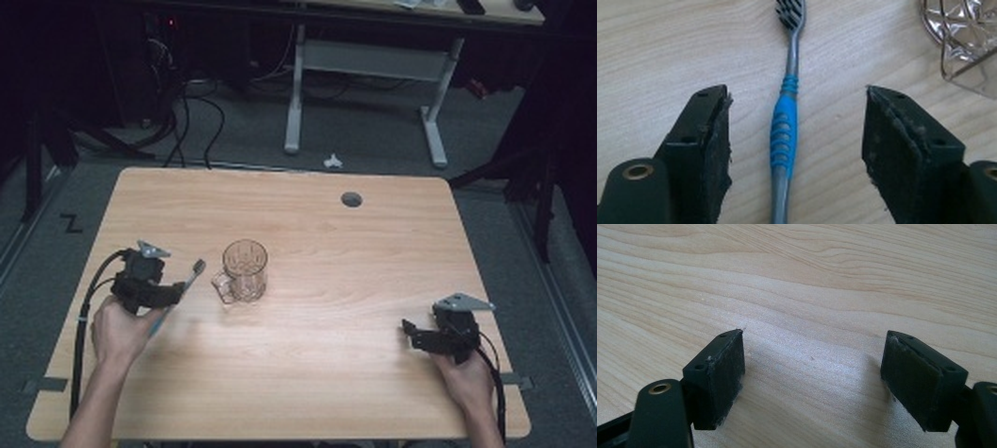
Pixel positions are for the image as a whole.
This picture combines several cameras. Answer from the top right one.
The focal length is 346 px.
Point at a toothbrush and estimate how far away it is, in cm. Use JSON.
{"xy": [785, 134], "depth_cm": 15.7}
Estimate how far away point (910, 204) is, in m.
0.08
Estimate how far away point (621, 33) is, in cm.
19.2
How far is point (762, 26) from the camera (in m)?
0.19
